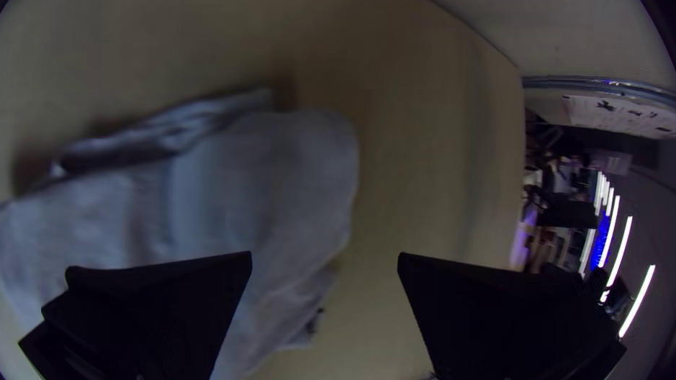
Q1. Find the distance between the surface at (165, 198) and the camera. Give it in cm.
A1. 14.8 cm

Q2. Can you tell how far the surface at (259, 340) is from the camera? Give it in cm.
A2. 20.6 cm

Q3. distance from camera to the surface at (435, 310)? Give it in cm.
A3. 7.5 cm

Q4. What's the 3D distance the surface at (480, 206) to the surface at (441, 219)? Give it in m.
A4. 0.144 m

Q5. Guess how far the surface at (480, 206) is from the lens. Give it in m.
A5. 0.427 m

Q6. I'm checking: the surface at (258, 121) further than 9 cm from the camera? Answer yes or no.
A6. yes

